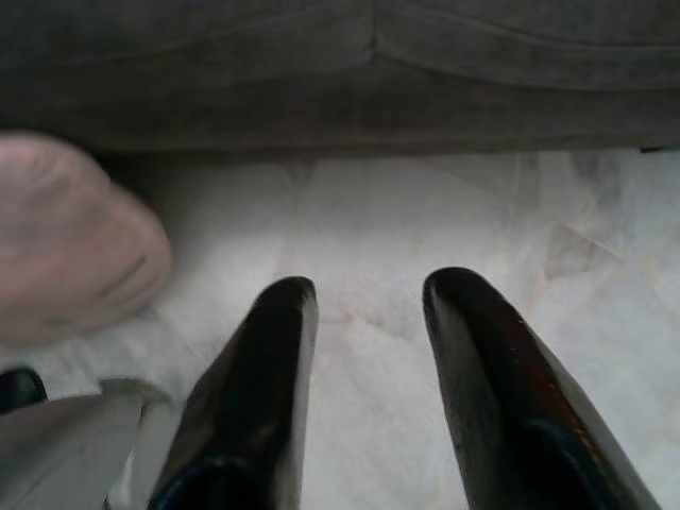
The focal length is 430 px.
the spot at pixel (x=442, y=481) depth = 64.4 centimetres.
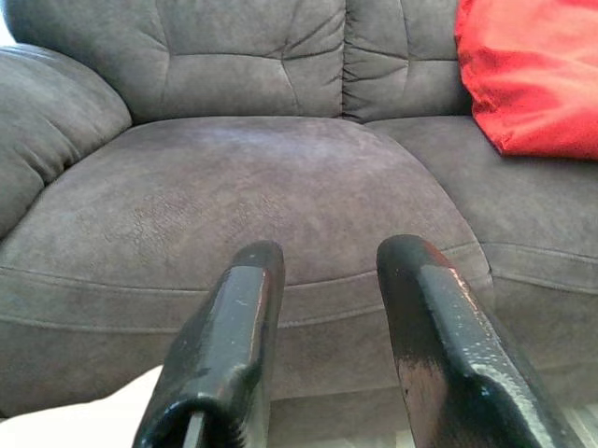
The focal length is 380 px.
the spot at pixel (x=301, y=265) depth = 36.5 centimetres.
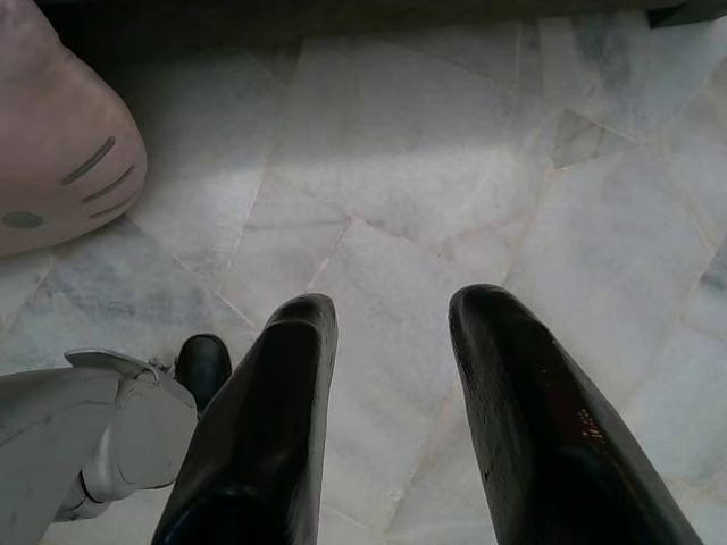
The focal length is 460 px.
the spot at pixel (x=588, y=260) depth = 69.4 centimetres.
